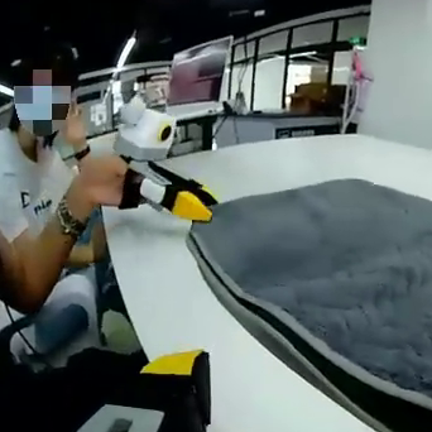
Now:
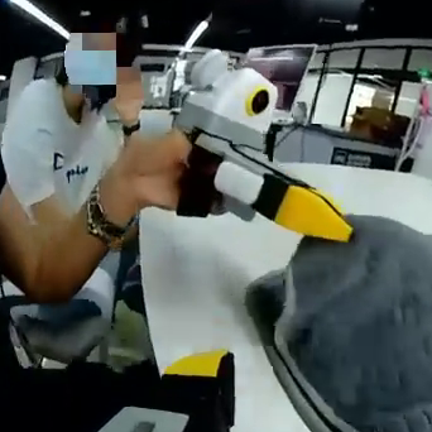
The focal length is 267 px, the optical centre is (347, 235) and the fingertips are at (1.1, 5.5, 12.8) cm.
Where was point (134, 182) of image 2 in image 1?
[89, 191]
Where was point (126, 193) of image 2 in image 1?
[85, 199]
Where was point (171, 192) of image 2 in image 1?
[115, 195]
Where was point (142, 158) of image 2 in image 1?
[93, 174]
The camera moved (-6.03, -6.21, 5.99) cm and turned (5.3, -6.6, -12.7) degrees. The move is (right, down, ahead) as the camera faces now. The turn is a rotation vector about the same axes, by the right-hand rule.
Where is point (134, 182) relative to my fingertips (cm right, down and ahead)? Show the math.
Match in image 1: (89, 191)
Lens distortion: too large to triangulate
Depth ≈ 17.4 cm
Right of the camera ≈ -18.5 cm
Down from the camera ≈ -4.7 cm
From the fingertips = (right, down, depth) - fingertips = (-18.5, -4.7, 17.4) - (1.1, 5.5, 12.8) = (-19.6, -10.2, 4.6) cm
Between the fingers? no
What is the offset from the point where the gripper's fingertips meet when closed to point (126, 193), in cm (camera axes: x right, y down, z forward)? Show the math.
Match in image 1: (85, 199)
Lens distortion: too large to triangulate
Depth ≈ 17.3 cm
Right of the camera ≈ -19.3 cm
Down from the camera ≈ -3.7 cm
From the fingertips = (right, down, depth) - fingertips = (-19.3, -3.7, 17.3) - (1.1, 5.5, 12.8) = (-20.4, -9.2, 4.5) cm
Between the fingers? no
